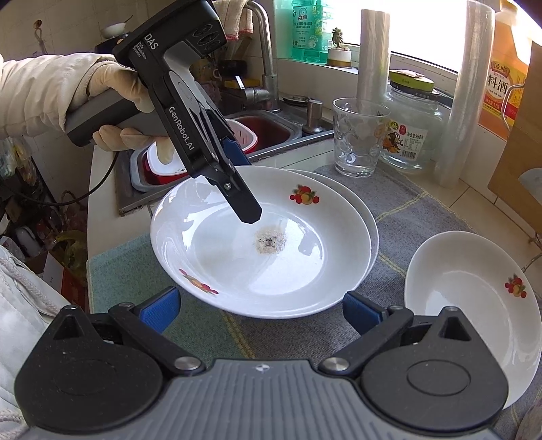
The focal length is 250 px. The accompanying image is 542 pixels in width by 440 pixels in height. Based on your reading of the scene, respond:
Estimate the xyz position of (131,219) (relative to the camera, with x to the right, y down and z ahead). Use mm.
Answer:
(-173, -16, 303)

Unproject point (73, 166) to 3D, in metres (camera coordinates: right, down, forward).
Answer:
(-1.294, -0.447, 1.325)

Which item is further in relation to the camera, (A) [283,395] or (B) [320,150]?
(B) [320,150]

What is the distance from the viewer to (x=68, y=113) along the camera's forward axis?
0.176 meters

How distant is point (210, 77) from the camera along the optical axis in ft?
2.783

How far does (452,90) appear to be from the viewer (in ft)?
1.132

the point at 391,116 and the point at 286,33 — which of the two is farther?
the point at 286,33

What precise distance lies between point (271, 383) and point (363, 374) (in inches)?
0.88

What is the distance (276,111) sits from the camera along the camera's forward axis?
1.821 feet

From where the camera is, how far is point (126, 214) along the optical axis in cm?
31.2

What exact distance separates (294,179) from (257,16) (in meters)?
0.477

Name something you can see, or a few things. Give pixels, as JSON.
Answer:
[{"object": "top plate", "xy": [278, 270]}]

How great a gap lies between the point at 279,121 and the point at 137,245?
1.306 ft

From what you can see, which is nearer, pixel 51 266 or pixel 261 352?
pixel 261 352

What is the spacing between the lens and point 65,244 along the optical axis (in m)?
1.177

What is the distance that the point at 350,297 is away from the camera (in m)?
0.118

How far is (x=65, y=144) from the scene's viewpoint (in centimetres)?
121.6

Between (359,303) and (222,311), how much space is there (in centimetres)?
12.5
